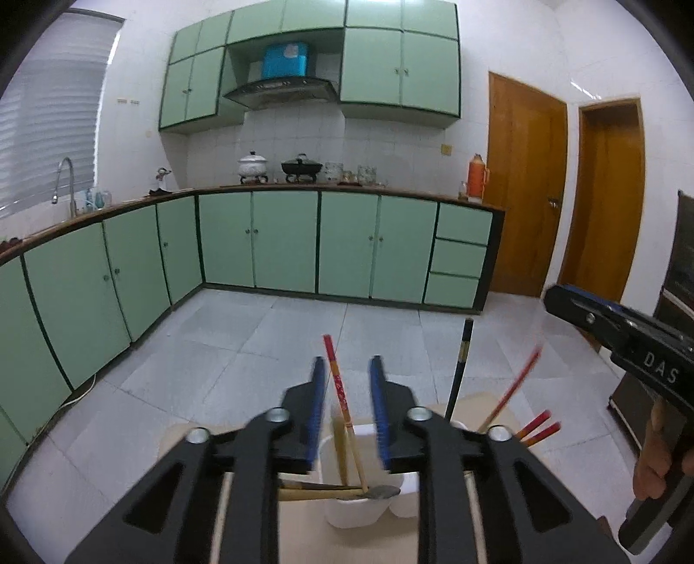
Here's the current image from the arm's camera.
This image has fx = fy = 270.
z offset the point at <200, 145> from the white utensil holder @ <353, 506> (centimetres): 178
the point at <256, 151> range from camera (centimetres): 196
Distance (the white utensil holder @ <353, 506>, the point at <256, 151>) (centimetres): 241
